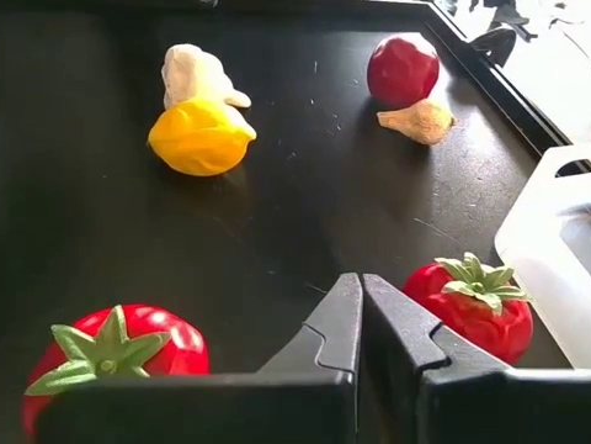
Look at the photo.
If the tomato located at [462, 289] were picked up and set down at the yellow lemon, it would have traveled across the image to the left.
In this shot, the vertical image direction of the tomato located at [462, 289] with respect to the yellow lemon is down.
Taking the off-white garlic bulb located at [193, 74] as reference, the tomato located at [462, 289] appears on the right side in the photo.
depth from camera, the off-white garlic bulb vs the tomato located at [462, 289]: farther
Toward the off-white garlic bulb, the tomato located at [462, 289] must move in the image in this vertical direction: up.
